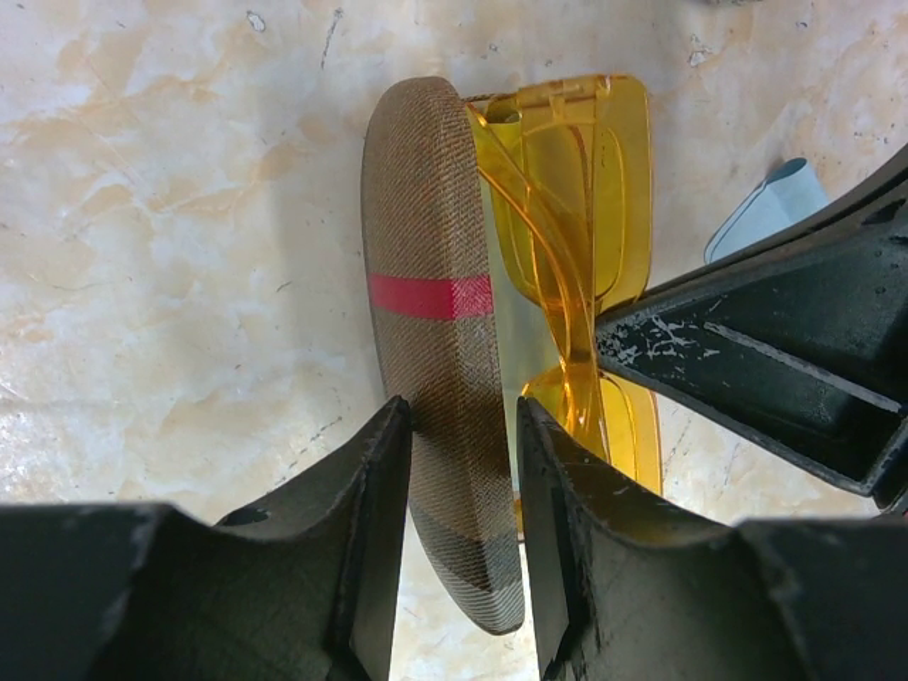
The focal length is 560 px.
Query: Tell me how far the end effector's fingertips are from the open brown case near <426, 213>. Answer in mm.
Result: 54 millimetres
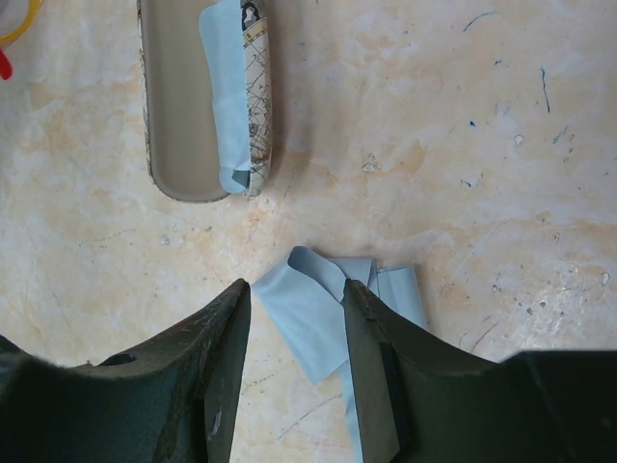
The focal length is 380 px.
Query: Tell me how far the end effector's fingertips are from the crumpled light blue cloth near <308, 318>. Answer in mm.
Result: 92 millimetres
